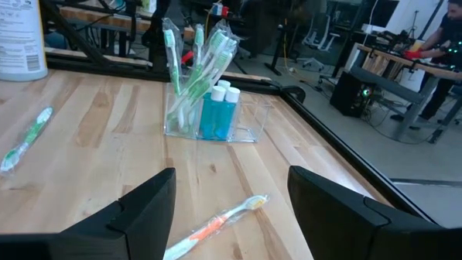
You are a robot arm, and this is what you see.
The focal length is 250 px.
Question: Depth to the holder at pixel column 215, row 116, please. Answer in inches.
Answer: 17.2 in.

